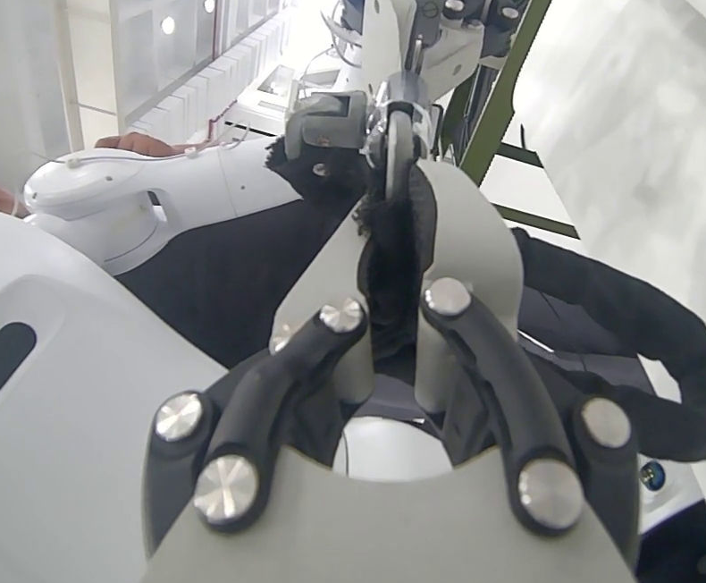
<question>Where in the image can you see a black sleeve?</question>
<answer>(399, 260)</answer>
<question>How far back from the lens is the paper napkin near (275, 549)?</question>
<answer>Paper napkin not visible.</answer>
